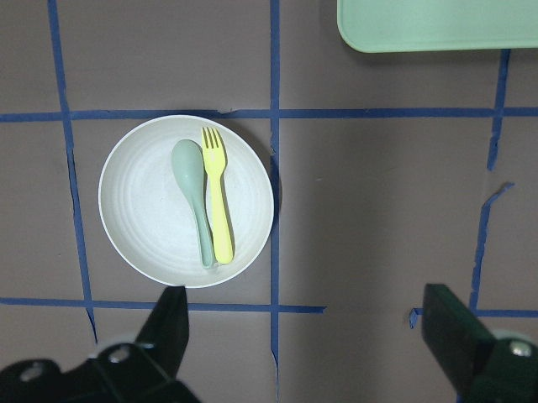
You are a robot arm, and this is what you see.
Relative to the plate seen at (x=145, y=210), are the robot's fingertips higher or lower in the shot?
lower
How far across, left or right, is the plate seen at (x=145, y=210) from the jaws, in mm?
173 millimeters to the left
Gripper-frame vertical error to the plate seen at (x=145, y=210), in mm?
37 millimeters down
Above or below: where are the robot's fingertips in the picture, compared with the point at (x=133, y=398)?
above
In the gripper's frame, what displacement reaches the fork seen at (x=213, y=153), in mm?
86 millimeters to the left, 32 millimeters up, 284 millimeters forward
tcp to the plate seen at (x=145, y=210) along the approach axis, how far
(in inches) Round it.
12 inches
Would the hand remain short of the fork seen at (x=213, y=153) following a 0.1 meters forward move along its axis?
yes
